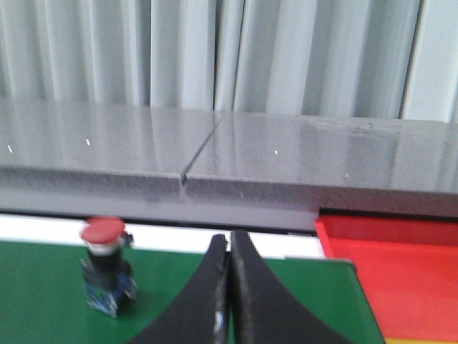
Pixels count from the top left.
To center on the red button near (104,229), the arm must translate left.
The z-distance from the camera to the red button near (104,229) is 28.8 centimeters.
